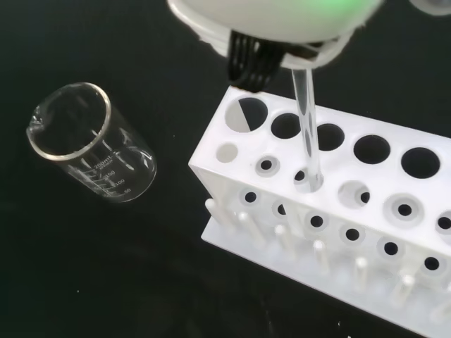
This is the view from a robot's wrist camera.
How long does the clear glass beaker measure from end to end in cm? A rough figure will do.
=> 11
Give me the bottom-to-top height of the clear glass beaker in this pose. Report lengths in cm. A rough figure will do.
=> 10
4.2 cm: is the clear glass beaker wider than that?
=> yep
